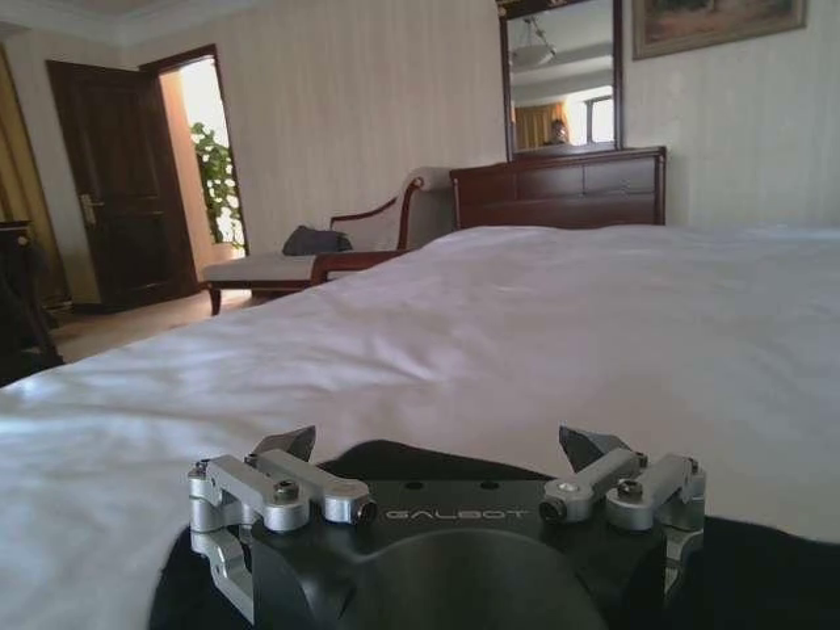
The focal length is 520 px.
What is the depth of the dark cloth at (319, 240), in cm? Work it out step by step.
Real size ≈ 44.7 cm
Opposite edges: (286, 240), (348, 240)
Size in pixels = 348 − 286 = 62 px
Distance = focal length × real size ÷ size in pixels = 520 × 44.7 ÷ 62 = 374.9 cm
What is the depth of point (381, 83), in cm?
357.8
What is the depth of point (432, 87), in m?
3.43
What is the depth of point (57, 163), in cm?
394.1
